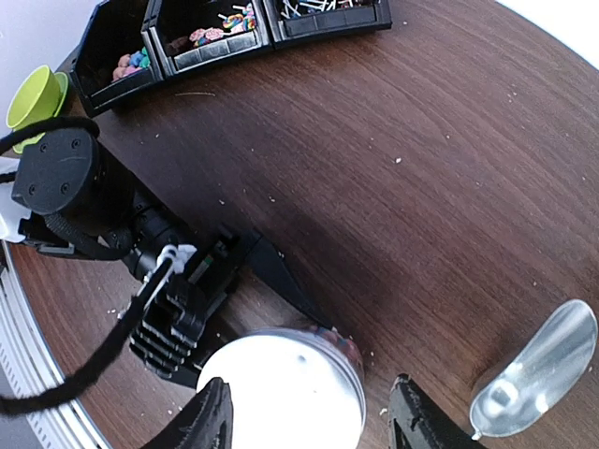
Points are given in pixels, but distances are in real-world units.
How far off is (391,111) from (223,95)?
174 millimetres

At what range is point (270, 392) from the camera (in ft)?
0.429

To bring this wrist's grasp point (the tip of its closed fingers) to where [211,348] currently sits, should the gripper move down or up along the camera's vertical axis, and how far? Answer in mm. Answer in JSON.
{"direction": "down", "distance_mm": 44}

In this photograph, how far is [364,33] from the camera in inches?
11.93

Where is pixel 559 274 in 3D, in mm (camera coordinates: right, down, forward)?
(220, 45, 210)

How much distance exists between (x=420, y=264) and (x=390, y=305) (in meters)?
0.040

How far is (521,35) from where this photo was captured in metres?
0.272

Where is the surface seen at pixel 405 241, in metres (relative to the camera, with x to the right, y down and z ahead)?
(0.081, 0.015, 0.244)

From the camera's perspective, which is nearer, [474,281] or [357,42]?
[474,281]

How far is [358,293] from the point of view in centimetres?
24.0

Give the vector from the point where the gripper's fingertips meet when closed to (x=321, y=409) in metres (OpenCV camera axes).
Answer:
(0.006, 0.029, 0.034)

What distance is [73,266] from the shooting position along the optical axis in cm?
29.8

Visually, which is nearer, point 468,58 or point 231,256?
point 231,256

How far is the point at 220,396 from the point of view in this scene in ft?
0.282

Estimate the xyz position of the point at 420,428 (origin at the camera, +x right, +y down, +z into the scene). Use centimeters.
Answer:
(2.9, 5.2, 6.4)

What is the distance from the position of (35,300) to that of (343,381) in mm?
407

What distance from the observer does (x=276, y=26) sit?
0.885 feet

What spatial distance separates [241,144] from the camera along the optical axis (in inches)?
11.49

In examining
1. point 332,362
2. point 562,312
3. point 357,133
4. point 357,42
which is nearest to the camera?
point 332,362

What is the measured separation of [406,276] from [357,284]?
40 millimetres

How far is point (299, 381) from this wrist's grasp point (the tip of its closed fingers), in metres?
0.040

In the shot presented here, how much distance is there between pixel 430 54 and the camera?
28.3 cm

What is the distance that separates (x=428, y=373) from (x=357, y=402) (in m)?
0.120

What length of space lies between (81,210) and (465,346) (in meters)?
0.280

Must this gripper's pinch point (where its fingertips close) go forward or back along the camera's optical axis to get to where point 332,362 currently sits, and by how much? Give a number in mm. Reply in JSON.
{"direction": "forward", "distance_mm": 38}

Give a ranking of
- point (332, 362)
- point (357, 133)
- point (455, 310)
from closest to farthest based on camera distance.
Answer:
point (332, 362) < point (455, 310) < point (357, 133)
